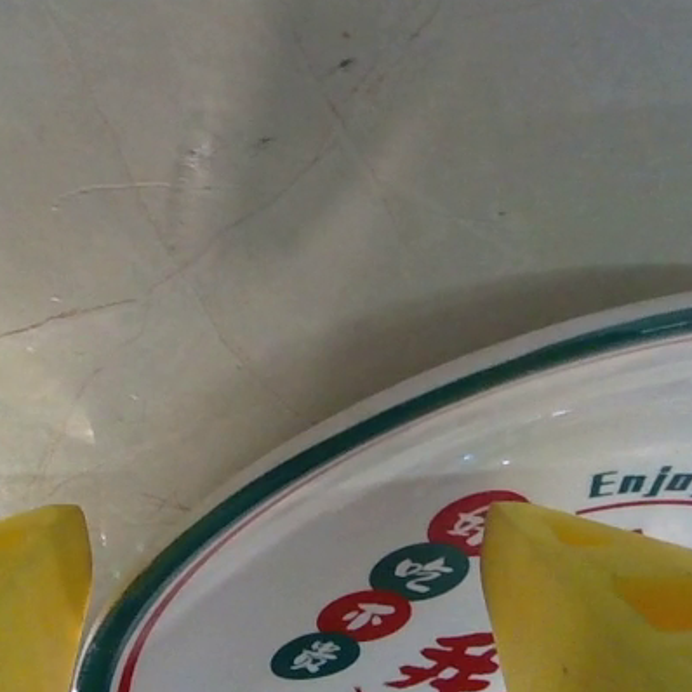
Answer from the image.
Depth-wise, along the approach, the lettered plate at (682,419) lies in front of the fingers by 9 millimeters.
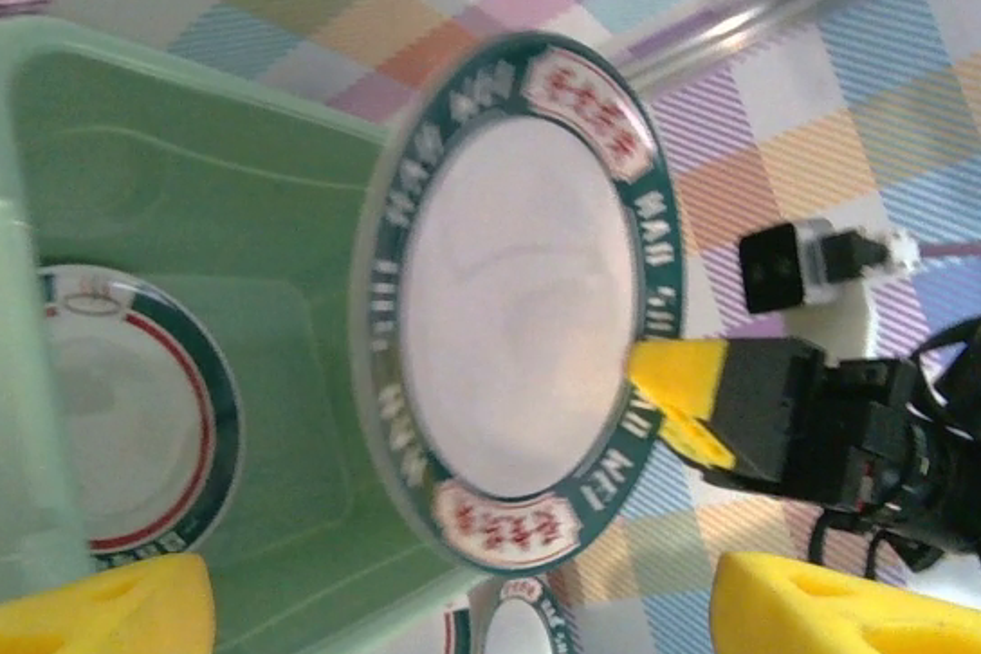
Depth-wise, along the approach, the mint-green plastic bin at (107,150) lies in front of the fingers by 254 millimeters.
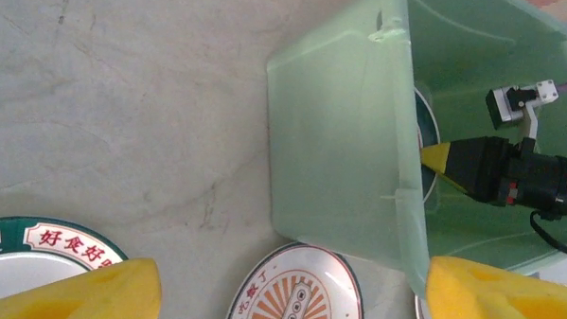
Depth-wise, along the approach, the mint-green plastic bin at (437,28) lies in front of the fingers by 310 millimeters.
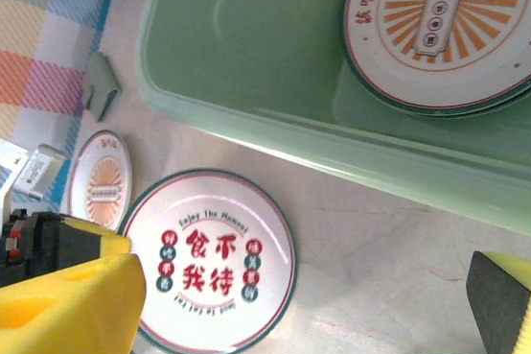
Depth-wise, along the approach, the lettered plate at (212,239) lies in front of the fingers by 226 millimeters.
